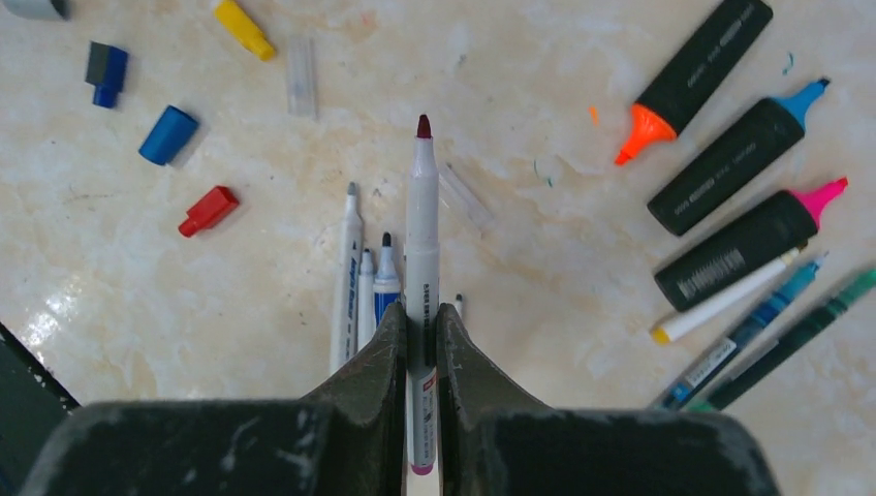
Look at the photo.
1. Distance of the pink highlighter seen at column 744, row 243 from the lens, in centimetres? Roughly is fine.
22
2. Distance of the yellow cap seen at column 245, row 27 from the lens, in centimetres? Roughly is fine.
23
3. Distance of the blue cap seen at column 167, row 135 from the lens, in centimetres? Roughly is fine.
24
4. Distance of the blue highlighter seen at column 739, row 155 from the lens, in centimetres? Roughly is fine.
21
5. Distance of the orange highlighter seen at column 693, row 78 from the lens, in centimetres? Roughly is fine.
21
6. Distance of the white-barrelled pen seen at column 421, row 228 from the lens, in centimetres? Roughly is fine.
11
